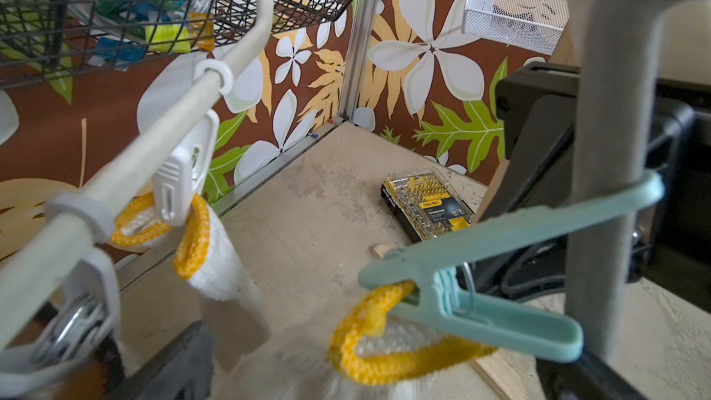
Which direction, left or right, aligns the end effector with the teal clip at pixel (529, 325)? For the teal clip at pixel (529, 325), it's right.
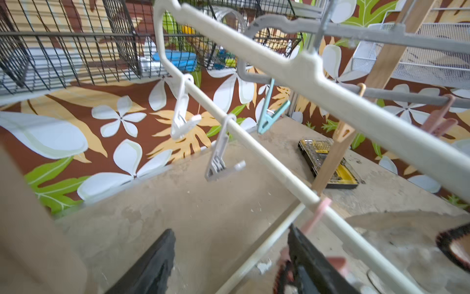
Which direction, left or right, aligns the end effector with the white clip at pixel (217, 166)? For the white clip at pixel (217, 166), it's left.
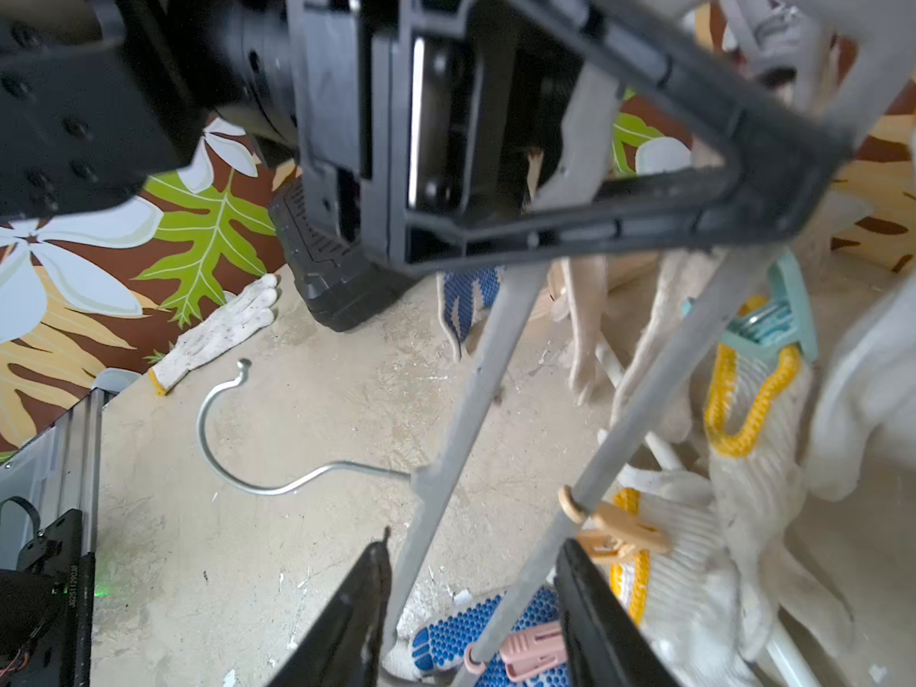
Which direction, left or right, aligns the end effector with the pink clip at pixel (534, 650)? For the pink clip at pixel (534, 650), it's right.
